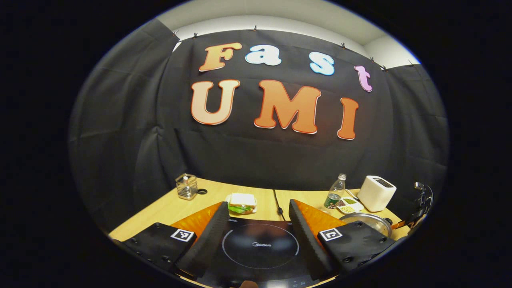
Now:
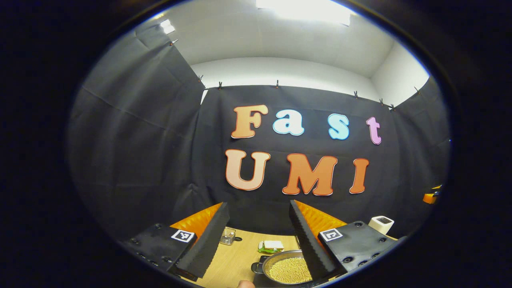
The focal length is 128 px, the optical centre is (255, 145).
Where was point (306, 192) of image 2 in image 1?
[284, 126]
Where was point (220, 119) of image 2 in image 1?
[190, 60]
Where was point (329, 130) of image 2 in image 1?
[310, 64]
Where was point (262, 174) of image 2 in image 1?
[230, 103]
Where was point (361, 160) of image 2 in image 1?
[349, 100]
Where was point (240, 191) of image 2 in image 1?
[206, 126]
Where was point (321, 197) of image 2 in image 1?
[303, 135]
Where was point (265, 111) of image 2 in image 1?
[239, 47]
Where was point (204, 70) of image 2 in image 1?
[182, 30]
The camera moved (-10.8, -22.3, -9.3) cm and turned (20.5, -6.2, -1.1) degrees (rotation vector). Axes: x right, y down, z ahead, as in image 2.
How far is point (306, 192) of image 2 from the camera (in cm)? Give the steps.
In image 1: (284, 126)
Lens distortion: too large to triangulate
Depth ≈ 76.2 cm
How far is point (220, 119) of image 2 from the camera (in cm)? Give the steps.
In image 1: (190, 60)
Lens distortion: too large to triangulate
Depth ≈ 106.0 cm
